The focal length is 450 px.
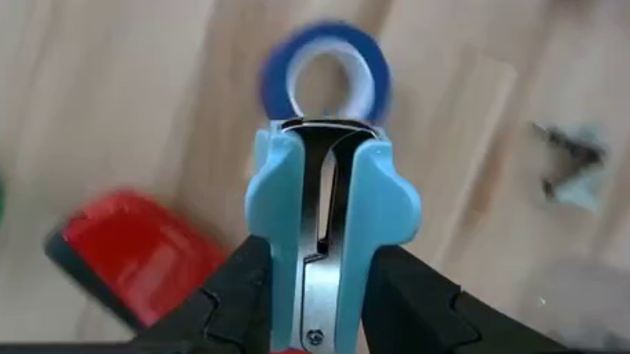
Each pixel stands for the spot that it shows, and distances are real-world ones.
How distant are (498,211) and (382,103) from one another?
4.43 inches

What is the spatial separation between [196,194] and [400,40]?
0.451 feet

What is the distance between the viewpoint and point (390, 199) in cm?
8.8

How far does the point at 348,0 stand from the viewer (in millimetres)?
236

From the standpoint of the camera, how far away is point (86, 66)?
204 millimetres

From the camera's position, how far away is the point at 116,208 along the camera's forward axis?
18.0 centimetres

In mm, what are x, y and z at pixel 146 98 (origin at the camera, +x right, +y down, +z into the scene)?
(-83, -39, 214)

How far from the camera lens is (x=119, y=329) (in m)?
0.23

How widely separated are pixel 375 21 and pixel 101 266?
7.17 inches

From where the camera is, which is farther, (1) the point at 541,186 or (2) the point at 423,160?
(1) the point at 541,186

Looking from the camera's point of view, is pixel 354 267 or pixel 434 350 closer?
pixel 434 350

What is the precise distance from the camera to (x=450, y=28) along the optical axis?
0.26 m

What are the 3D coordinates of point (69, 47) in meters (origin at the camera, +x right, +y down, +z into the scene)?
(-0.116, -0.061, 0.201)

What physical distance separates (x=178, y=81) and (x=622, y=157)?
0.912 ft

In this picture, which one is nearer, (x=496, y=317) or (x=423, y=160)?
(x=496, y=317)

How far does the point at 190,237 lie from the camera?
0.20 meters

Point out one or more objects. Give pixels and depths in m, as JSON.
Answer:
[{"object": "light-blue stapler remover", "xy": [321, 208], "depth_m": 0.091}]

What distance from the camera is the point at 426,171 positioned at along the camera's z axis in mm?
264
